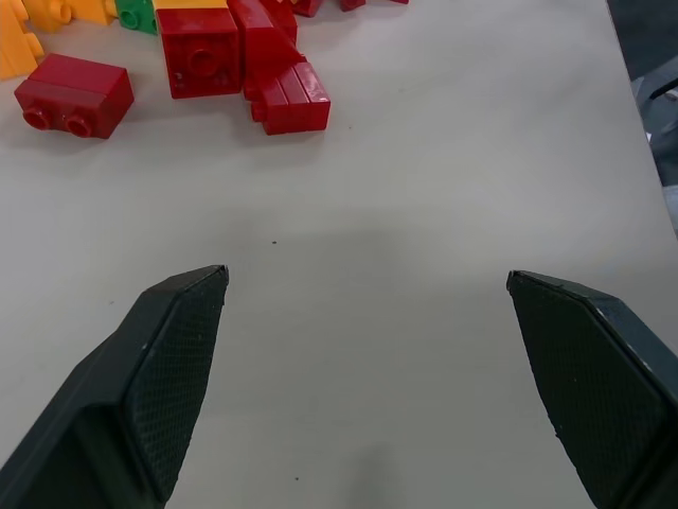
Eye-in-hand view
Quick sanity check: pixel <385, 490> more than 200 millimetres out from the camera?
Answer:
No.
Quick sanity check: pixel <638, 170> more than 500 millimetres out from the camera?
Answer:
No.
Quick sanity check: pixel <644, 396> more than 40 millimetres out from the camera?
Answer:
Yes.
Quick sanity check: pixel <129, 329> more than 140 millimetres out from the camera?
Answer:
No.
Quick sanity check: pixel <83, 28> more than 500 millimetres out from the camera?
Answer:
No.
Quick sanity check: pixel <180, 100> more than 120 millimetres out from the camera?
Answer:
Yes.
